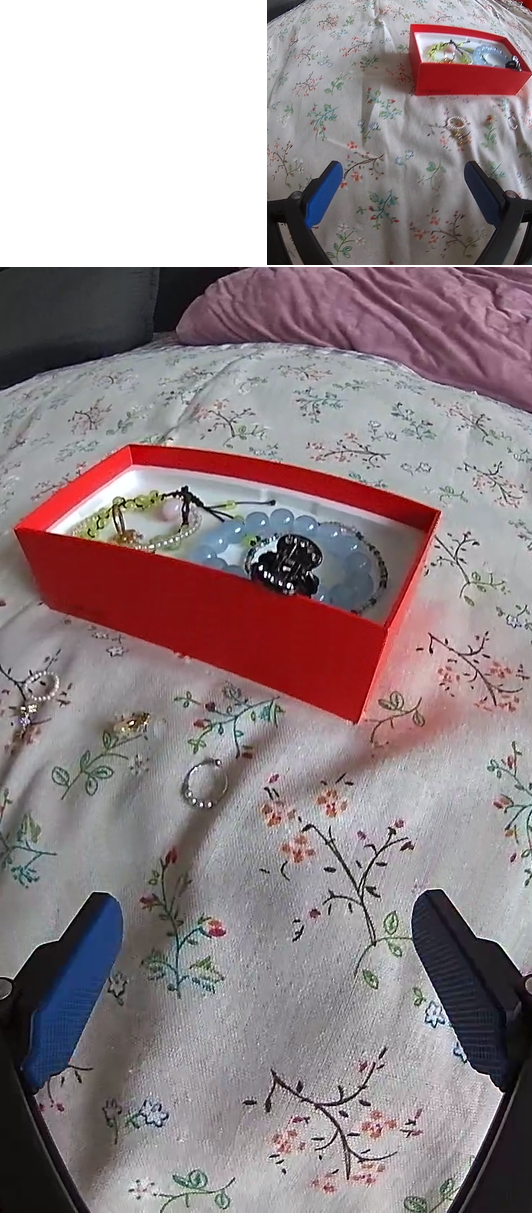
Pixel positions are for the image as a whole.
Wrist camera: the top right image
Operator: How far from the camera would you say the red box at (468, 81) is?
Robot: ~170 mm.
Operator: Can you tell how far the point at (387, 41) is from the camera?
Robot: ~233 mm.
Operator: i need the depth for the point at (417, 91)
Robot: ~187 mm.
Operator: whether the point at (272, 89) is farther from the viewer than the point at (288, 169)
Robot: Yep.
